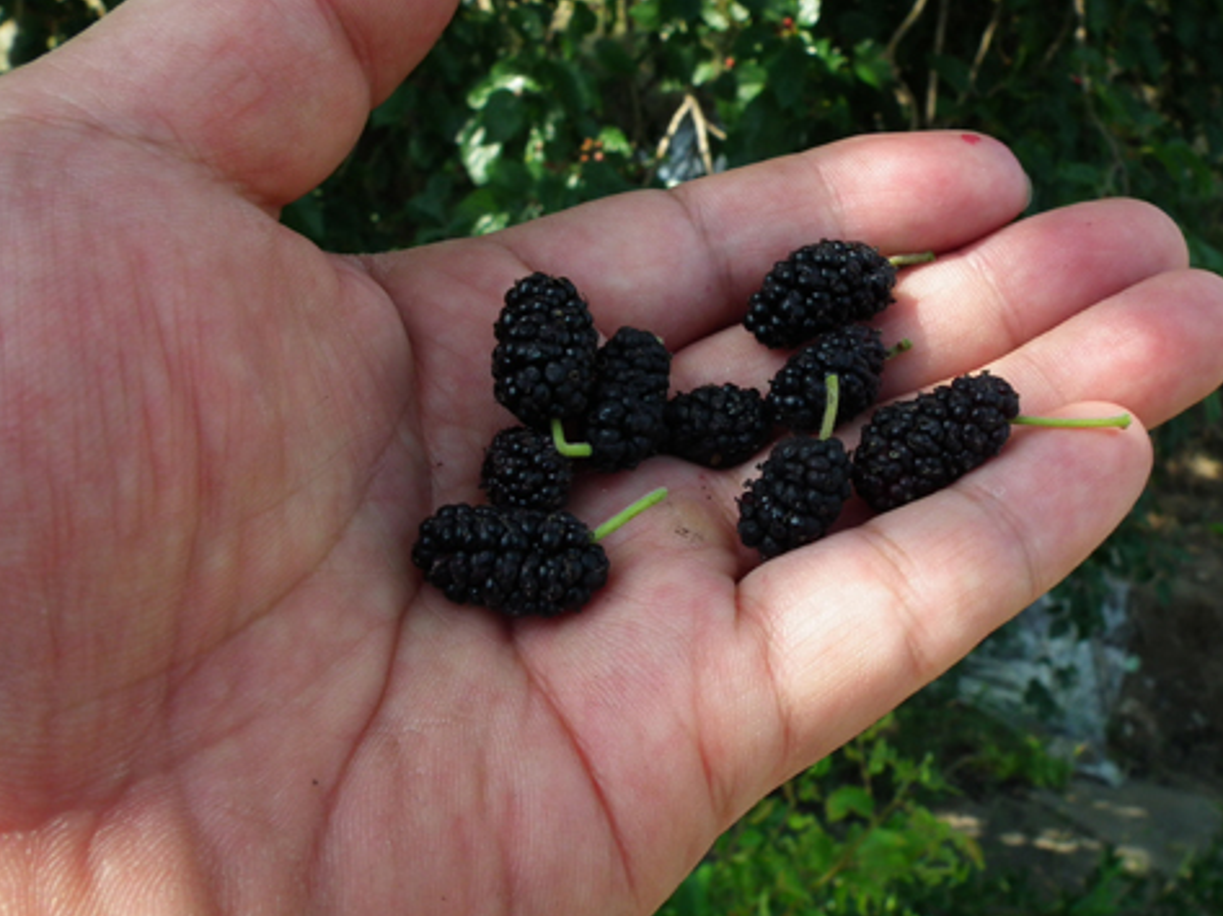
Question: Planning a pinch grasp on the ripe black mulberry at pixel (510,560): how wide is it?
Answer: 1.4 cm

Question: How wide do my fingers need to spread to hold the mulberry at pixel (942,438)?
Answer: 1.3 cm

Question: The berry stem at pixel (1074,420): how long?
Answer: 1.6 cm

Question: What's the real length of the mulberry at pixel (942,438), longest dimension?
A: 3.9 cm
B: 1.9 cm
C: 2.7 cm
Answer: A

